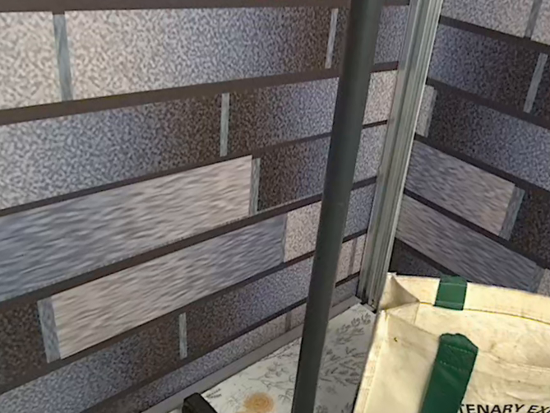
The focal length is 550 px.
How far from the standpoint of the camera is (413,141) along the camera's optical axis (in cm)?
91.7

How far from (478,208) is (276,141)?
33.8 centimetres

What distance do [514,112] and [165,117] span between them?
0.481m

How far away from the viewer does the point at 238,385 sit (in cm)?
77.3

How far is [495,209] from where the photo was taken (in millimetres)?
829

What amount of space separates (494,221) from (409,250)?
17.5 cm

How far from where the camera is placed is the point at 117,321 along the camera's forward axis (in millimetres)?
675

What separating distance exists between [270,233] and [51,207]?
328 millimetres

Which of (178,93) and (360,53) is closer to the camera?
(360,53)

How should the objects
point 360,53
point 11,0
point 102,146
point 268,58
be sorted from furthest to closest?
point 268,58, point 102,146, point 11,0, point 360,53

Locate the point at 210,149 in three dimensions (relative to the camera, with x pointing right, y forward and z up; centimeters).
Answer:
(-7.4, 68.5, 6.1)

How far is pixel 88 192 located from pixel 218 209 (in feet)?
0.597

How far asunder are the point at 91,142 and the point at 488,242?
59.2 cm

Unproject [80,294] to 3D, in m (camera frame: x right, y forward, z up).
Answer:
(-0.213, 0.626, -0.095)

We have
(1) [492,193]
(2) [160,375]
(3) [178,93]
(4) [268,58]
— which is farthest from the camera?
(1) [492,193]

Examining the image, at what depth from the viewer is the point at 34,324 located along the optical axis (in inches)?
23.53

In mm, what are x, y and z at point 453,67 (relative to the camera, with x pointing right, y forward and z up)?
(269, 837, 190)

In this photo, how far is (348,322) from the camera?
922 mm

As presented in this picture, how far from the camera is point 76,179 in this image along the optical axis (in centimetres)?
57.8

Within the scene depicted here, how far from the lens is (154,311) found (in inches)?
27.90

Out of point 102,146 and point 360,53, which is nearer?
point 360,53

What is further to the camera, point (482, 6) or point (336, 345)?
point (336, 345)

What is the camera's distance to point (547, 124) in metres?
0.744
